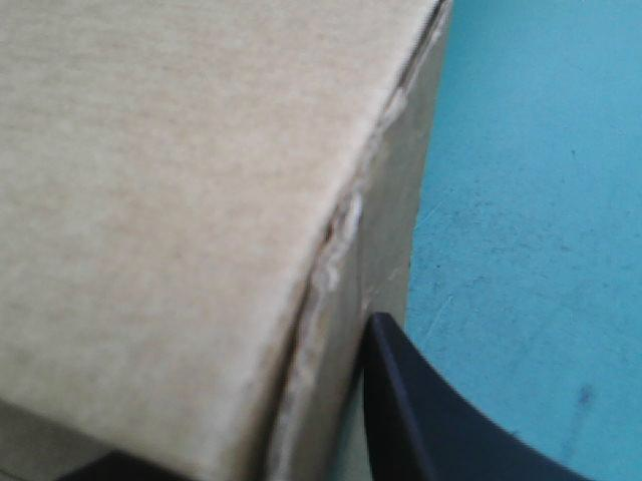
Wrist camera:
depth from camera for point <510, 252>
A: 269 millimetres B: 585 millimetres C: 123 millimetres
A
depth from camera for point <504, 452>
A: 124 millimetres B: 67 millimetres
B
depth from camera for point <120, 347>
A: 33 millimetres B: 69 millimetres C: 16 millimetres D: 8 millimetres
B
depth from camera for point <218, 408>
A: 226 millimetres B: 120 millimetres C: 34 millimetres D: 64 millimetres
D
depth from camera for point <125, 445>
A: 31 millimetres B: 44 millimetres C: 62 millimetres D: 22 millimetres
C
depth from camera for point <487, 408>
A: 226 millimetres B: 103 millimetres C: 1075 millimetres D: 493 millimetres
A
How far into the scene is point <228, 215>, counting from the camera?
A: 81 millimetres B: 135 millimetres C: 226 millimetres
A
